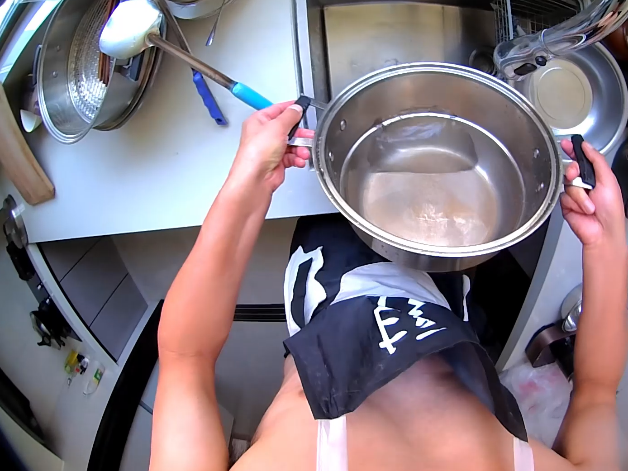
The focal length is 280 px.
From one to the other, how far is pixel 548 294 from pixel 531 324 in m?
0.129

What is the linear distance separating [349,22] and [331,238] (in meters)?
0.523

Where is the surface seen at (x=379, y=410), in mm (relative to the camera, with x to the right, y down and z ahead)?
(52, 166, 221)

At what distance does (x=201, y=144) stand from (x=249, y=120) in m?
0.252

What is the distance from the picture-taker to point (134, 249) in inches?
58.66

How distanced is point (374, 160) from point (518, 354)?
987 mm

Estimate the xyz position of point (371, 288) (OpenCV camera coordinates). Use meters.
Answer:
(0.084, 0.080, 0.406)

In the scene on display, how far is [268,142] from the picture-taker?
284mm

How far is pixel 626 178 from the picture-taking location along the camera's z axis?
330 millimetres

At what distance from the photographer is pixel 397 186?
0.448 meters

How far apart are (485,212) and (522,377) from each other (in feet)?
2.957

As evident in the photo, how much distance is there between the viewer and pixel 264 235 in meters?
1.652

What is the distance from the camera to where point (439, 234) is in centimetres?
39.9

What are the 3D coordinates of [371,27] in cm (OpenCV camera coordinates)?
(11.7, -51.2, 53.9)

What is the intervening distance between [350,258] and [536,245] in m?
0.737

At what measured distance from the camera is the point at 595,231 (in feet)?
0.635

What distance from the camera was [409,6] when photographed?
64.3 cm

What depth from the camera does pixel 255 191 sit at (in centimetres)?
29.9
